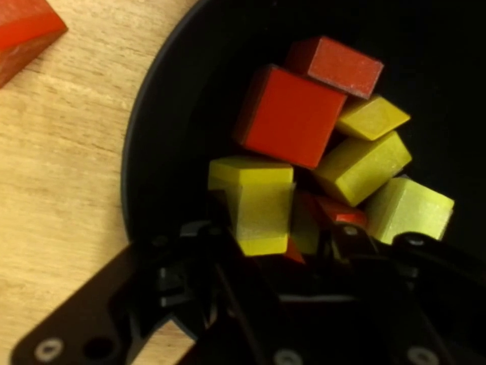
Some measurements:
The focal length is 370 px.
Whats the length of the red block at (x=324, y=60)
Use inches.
Physically, the red block at (x=324, y=60) is about 1.6 inches in length.
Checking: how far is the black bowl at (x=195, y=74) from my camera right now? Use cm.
Looking through the camera, the black bowl at (x=195, y=74) is about 15.7 centimetres away.
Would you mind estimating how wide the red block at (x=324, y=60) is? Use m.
The real-world width of the red block at (x=324, y=60) is close to 0.017 metres.
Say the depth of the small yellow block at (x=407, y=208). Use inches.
The range from the camera to the small yellow block at (x=407, y=208) is 6.6 inches.
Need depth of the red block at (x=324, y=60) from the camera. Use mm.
The distance between the lens and the red block at (x=324, y=60) is 150 millimetres.
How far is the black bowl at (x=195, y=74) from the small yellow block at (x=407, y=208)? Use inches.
The direct distance between the black bowl at (x=195, y=74) and the small yellow block at (x=407, y=208) works out to 4.4 inches.
